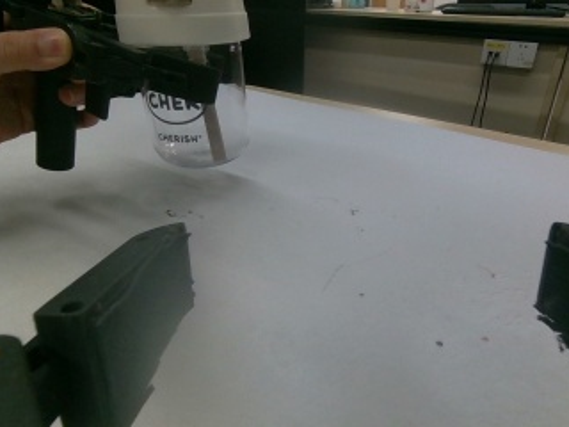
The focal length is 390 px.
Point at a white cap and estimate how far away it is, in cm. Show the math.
Position in the image: (157, 22)
Endpoints: (116, 23), (246, 23)
Size in pixels = 246 - 116 = 130 px
Physical size ≈ 7.7 cm
Depth = focal length * physical size / size in pixels = 390 * 7.7 / 130 = 23.1 cm
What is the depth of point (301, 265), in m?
0.23
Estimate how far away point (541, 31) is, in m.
1.24
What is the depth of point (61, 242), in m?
0.24
